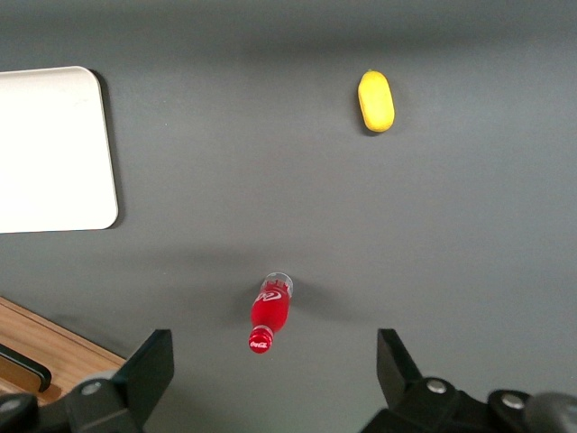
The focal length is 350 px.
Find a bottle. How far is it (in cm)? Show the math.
Position in the image: (270, 313)
Endpoints: (251, 309), (287, 316)
Size in the image = √((287 − 251)² + (316 − 309)²) = 37 px
True size ≈ 5.3 cm
Distance from the camera = focal length × true size ÷ size in the image = 350 × 5.3 ÷ 37 = 50.1 cm
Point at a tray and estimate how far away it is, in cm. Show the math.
Position in the image: (53, 150)
Endpoints: (52, 69), (59, 230)
Size in the image = √((59 − 52)² + (230 − 69)²) = 161 px
True size ≈ 27.0 cm
Distance from the camera = focal length × true size ÷ size in the image = 350 × 27.0 ÷ 161 = 58.7 cm
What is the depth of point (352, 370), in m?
0.621
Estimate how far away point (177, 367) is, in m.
0.643
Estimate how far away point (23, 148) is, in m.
0.586
